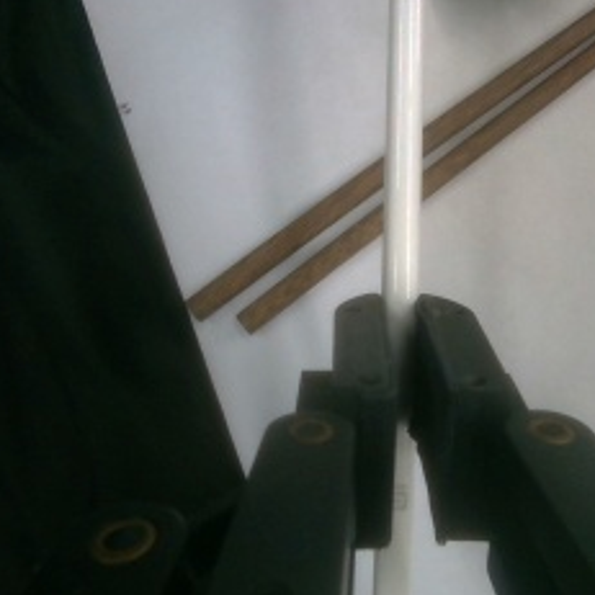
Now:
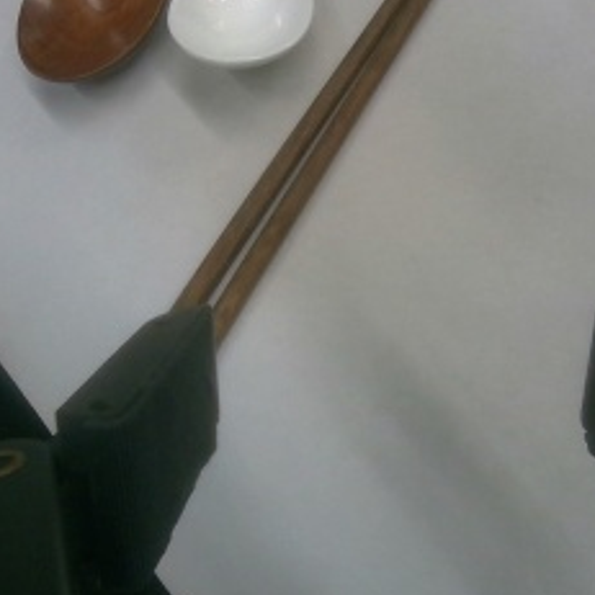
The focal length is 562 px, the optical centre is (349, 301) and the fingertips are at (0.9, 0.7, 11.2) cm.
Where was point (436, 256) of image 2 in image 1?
[583, 246]
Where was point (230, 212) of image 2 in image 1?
[422, 116]
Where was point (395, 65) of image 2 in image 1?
out of view
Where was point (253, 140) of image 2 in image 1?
[473, 51]
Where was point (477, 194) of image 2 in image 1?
out of view
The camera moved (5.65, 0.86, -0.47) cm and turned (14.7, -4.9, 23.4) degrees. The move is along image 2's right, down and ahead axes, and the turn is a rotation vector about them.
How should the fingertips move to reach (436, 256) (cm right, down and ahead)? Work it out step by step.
Same point in image 1: (583, 246)
Lens distortion: small
With the camera's turn undone = (583, 246) rotated by (-14.7, 4.9, -23.4) degrees = (623, 287)
Shift in x = 623 − 436 = 187 px
Pixels from centre = 623 − 349 = 274 px
Depth = (focal length × move right − pixels from centre × move ahead) ÷ shift = (562 × 5.65 − 274 × (-0.47)) ÷ 187 = (3175.3 − (-128.78)) ÷ 187 = 3304.08 ÷ 187 = 17.7 cm
Right of the camera = (x − centre x) × depth ÷ focal length = (436 − 349) × 17.7 ÷ 562 = 2.7 cm
Down from the camera = (y − centre y) × depth ÷ focal length = (256 − 301) × 17.7 ÷ 562 = -1.4 cm
Offset = (right, down, depth) − fingertips = (2.7, -1.4, 17.7) − (0.9, 0.7, 11.2) = (1.8, -2.1, 6.5) cm
Between the fingers? no
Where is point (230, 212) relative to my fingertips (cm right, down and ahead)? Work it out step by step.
Same point in image 1: (422, 116)
Lens distortion: small
With the camera's turn undone = (422, 116) rotated by (-14.7, 4.9, -23.4) degrees = (417, 239)
Shift in x = 417 − 230 = 187 px
Pixels from centre = 417 − 349 = 68 px
Depth = (focal length × move right − pixels from centre × move ahead) ÷ shift = (562 × 5.65 − 68 × (-0.47)) ÷ 187 = (3175.3 − (-31.96)) ÷ 187 = 3207.26 ÷ 187 = 17.2 cm
Right of the camera = (x − centre x) × depth ÷ focal length = (230 − 349) × 17.2 ÷ 562 = -3.6 cm
Down from the camera = (y − centre y) × depth ÷ focal length = (212 − 301) × 17.2 ÷ 562 = -2.7 cm
Offset = (right, down, depth) − fingertips = (-3.6, -2.7, 17.2) − (0.9, 0.7, 11.2) = (-4.5, -3.4, 6.0) cm
Between the fingers? no
